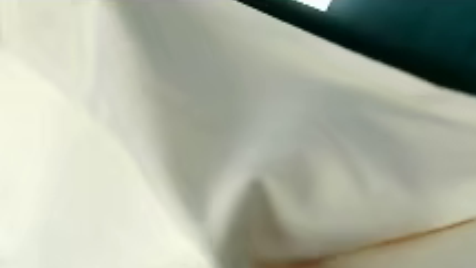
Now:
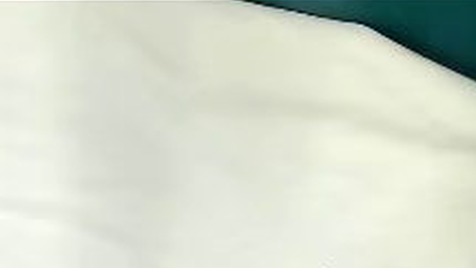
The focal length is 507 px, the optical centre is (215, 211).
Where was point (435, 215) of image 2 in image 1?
out of view
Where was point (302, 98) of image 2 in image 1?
out of view
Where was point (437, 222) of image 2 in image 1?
out of view
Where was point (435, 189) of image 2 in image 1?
out of view
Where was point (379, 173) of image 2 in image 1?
out of view
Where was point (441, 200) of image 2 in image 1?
out of view
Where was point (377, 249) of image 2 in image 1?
out of view
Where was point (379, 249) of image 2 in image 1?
out of view
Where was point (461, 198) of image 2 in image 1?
out of view
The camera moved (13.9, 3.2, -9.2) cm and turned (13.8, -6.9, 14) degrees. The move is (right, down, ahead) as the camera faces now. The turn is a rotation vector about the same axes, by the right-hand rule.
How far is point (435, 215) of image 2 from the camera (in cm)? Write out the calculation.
Same point in image 1: out of view, so can't triangulate
Depth ≈ 29.9 cm
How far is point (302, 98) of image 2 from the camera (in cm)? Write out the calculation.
Same point in image 1: out of view, so can't triangulate
Depth ≈ 31.9 cm
